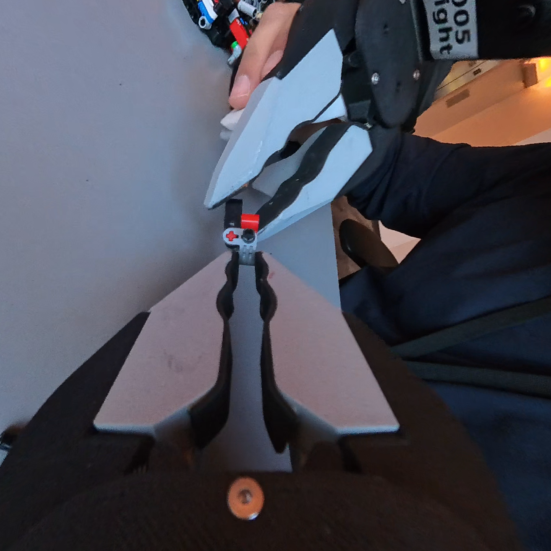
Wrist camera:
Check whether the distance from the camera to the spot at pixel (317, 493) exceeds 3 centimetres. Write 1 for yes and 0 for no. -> 1
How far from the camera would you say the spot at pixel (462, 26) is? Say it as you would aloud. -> Seventeen centimetres
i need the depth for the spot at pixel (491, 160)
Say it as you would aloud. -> Thirty-eight centimetres
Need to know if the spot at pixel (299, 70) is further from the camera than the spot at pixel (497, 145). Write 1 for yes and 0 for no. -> 0
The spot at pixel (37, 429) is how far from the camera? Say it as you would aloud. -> Six centimetres
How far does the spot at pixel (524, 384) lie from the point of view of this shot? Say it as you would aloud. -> Twenty-seven centimetres
